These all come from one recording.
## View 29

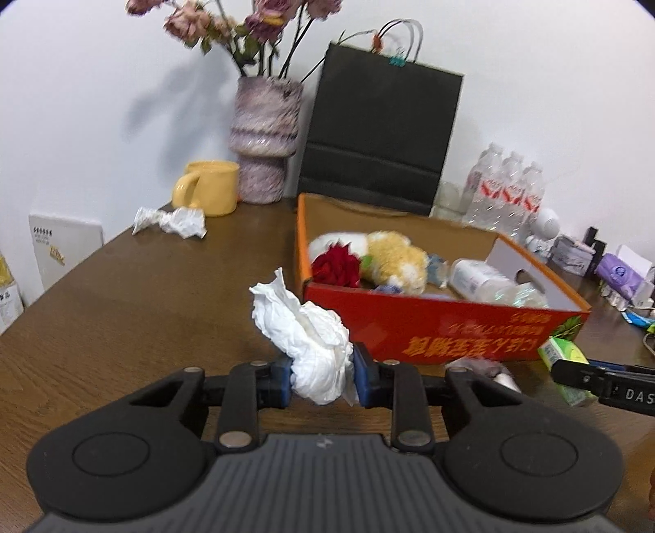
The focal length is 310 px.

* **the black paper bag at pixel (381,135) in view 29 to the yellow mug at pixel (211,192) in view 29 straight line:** 31 centimetres.
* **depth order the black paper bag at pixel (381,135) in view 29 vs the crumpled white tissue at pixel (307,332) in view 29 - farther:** The black paper bag.
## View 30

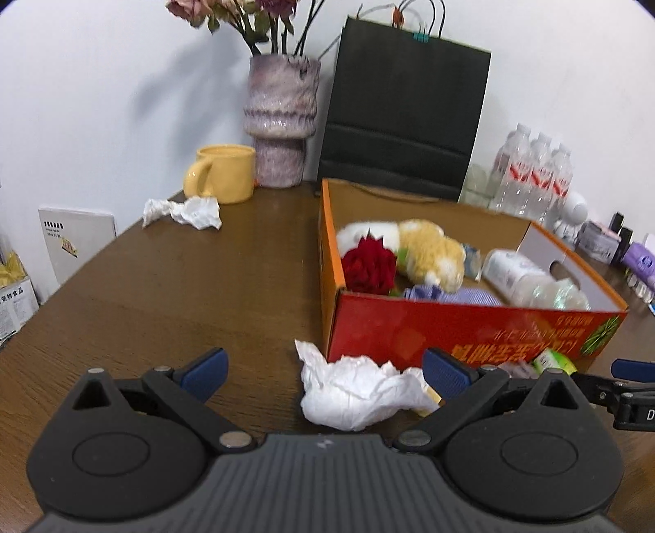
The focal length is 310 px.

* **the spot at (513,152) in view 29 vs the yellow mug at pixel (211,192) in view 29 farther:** The spot at (513,152) in view 29.
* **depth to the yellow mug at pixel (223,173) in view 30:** 42 centimetres.
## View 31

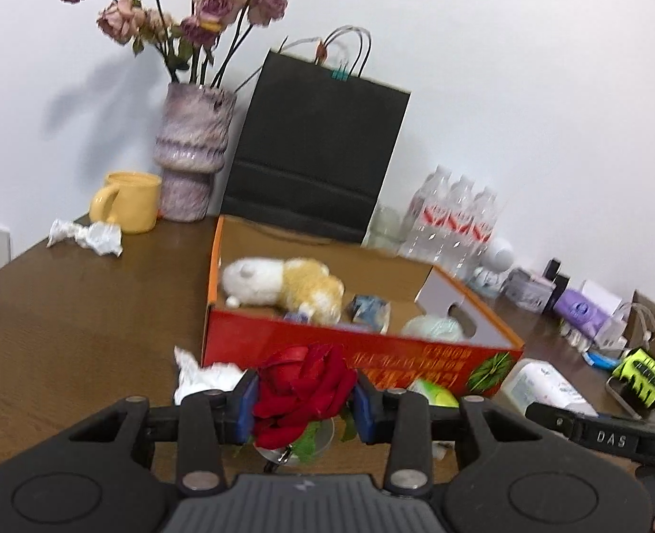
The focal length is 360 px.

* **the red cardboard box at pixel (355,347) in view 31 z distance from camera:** 28 centimetres.
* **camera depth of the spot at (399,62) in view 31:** 64 centimetres.
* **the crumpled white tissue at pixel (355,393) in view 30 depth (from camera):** 16 centimetres.
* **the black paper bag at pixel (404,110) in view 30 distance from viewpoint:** 45 centimetres.
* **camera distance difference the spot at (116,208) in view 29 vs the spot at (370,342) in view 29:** 47 centimetres.
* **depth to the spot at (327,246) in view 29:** 34 centimetres.
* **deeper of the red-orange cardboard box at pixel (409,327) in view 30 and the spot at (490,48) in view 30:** The spot at (490,48) in view 30.
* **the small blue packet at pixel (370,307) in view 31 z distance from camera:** 44 centimetres.
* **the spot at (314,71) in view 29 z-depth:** 54 centimetres.
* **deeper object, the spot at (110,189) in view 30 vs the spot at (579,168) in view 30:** The spot at (110,189) in view 30.
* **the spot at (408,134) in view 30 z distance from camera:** 47 centimetres.
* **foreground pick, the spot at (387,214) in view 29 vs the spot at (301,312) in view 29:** The spot at (301,312) in view 29.
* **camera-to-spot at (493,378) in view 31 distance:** 35 centimetres.
